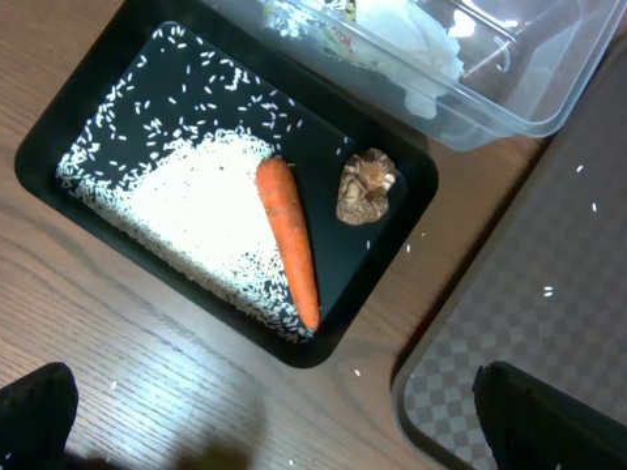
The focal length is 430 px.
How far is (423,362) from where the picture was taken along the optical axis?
0.354 meters

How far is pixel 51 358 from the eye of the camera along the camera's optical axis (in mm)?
325

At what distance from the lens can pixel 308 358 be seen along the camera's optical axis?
333 mm

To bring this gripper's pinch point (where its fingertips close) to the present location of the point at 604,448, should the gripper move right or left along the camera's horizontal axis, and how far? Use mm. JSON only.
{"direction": "right", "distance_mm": 51}

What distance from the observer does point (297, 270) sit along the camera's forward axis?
328mm

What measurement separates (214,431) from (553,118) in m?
0.329

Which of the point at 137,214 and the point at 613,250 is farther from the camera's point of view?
the point at 613,250

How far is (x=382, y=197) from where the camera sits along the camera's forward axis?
0.337 m

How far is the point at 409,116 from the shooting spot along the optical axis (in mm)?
352

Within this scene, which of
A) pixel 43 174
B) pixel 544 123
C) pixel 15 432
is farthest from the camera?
pixel 43 174

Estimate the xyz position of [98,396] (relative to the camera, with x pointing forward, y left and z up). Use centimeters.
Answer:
(32.8, 17.4, -13.1)

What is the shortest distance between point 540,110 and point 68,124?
343mm

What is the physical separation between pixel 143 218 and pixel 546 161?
0.339m

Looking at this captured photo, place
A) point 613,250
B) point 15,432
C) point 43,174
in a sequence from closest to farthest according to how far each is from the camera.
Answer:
point 15,432 → point 43,174 → point 613,250

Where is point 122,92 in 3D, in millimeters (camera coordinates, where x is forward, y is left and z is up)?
(340, 160, 119)

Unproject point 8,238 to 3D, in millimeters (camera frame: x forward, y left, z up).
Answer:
(325, 250, -3)

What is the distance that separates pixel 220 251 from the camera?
0.339m

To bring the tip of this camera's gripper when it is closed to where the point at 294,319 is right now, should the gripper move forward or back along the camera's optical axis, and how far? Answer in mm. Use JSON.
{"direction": "forward", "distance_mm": 247}

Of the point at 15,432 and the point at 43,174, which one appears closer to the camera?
the point at 15,432

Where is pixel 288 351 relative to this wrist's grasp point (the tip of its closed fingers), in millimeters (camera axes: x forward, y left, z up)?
(243, 12, -59)

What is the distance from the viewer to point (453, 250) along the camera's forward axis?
0.364 m

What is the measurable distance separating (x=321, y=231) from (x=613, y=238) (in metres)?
0.247

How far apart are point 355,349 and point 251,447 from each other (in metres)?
0.116

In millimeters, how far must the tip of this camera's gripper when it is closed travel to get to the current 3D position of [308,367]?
240

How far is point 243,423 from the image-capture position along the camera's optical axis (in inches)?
13.35

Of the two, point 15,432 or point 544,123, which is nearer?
point 15,432

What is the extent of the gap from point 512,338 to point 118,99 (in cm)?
38.2
